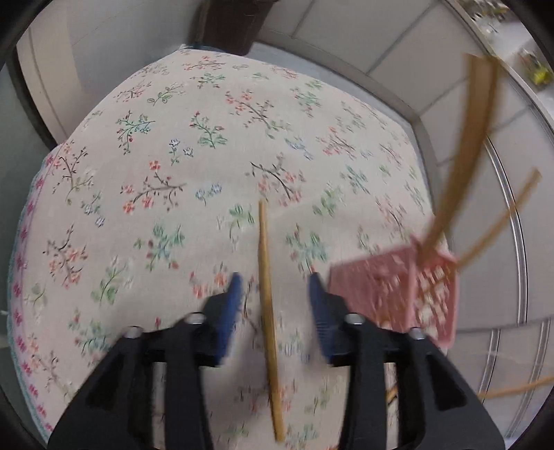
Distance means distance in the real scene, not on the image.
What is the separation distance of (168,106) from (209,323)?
0.715ft

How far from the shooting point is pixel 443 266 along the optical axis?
5.21 inches

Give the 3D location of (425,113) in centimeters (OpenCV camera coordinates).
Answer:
(83.7, -63.8, 85.8)

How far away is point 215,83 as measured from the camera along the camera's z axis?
207mm

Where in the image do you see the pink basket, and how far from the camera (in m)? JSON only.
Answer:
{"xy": [398, 294], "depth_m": 0.110}

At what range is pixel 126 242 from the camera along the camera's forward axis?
141 millimetres

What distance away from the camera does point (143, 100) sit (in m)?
0.172

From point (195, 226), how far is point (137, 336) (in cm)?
11.5

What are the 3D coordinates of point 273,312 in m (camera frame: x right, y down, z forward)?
(-0.003, 0.072, 0.169)

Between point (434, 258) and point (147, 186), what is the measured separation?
0.241 metres

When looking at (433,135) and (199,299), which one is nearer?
(199,299)

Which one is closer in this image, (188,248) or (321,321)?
(321,321)

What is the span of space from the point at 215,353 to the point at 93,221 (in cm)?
15.9

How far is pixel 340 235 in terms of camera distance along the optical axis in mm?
211

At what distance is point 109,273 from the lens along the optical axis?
128mm

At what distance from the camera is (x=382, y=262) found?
13.4 cm

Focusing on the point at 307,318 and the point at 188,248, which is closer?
the point at 188,248

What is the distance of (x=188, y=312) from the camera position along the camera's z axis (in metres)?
0.145
